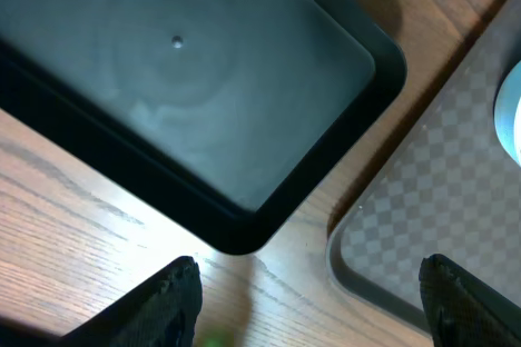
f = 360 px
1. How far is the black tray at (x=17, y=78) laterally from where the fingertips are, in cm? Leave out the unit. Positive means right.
-20.0
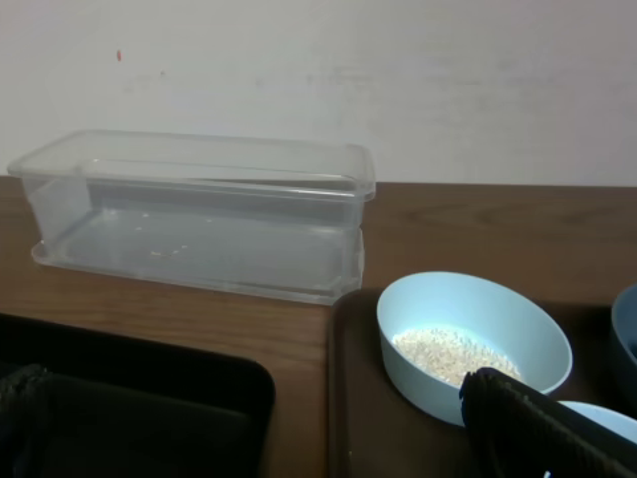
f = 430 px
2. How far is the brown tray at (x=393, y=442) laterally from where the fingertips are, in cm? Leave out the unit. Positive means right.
8.3
